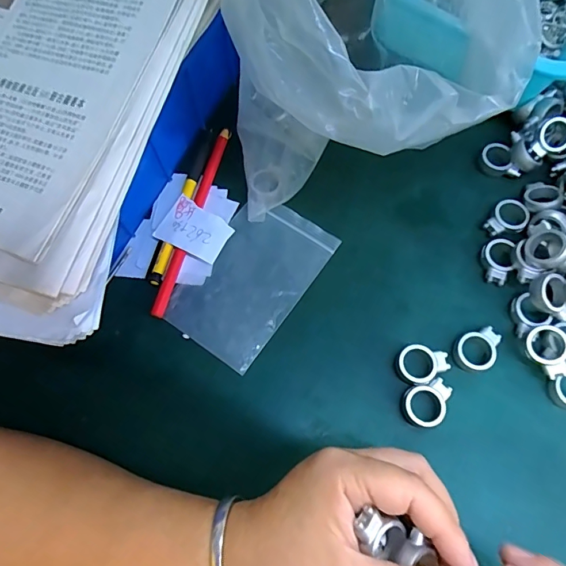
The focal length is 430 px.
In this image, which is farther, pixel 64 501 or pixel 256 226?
pixel 256 226

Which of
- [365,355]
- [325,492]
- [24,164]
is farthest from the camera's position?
[365,355]

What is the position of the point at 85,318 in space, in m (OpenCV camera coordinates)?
(-0.095, 0.017, 0.207)

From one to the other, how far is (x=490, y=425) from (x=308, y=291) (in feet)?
0.49

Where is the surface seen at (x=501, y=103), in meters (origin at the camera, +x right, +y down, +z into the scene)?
(0.134, -0.109, 0.261)

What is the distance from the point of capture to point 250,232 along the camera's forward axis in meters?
0.33

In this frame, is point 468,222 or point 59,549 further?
point 468,222

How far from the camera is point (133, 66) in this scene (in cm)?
23.2

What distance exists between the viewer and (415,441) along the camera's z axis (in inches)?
10.79

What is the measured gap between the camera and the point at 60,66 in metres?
0.24

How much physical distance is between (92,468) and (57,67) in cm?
22.5

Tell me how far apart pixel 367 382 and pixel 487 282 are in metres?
0.12

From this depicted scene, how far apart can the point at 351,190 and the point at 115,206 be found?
0.635 feet

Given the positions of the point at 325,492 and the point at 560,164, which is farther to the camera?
the point at 560,164

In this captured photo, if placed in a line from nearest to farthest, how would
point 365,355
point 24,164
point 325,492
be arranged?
point 325,492
point 24,164
point 365,355

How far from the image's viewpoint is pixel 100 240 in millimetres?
214

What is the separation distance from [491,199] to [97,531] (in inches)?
13.46

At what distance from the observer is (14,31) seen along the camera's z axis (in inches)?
10.03

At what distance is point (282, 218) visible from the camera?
33.3 centimetres

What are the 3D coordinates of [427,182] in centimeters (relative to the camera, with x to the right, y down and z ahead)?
(11.7, -8.2, 34.7)

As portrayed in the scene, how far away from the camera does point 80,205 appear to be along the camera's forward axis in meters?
0.21

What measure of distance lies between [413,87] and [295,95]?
0.07m

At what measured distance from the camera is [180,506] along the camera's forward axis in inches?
8.59
